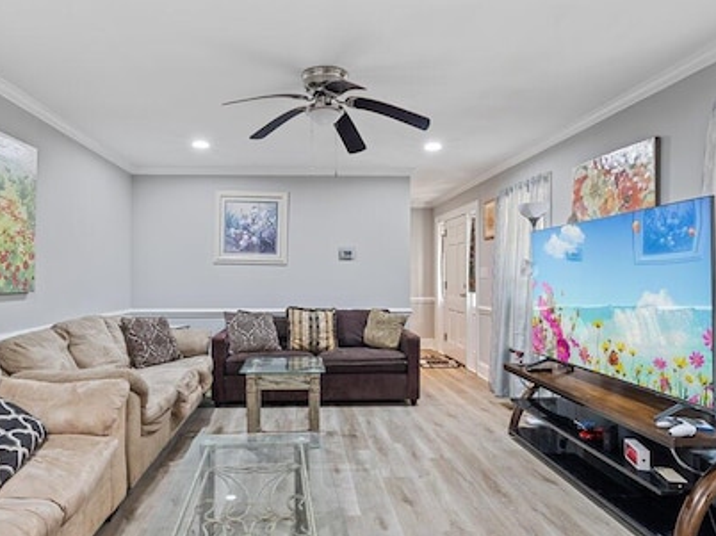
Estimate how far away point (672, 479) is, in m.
2.295
